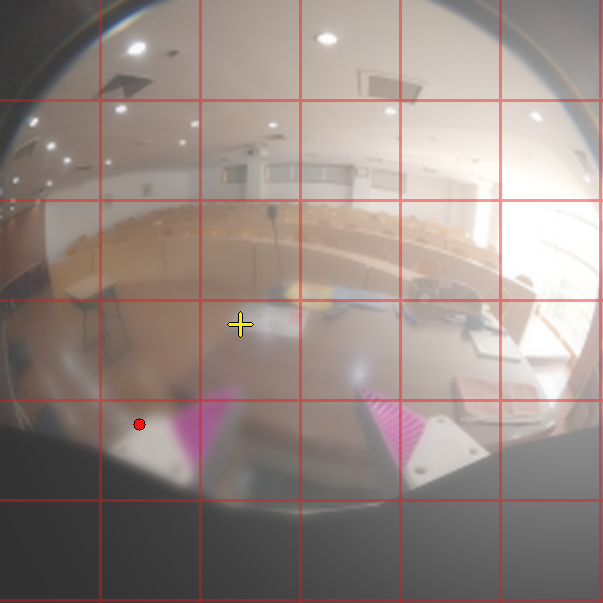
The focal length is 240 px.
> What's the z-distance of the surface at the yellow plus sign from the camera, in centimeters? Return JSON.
{"value_cm": 81.7}
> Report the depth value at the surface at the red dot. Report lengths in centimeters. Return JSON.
{"value_cm": 116.2}
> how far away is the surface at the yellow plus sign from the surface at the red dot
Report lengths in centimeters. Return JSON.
{"value_cm": 125.9}
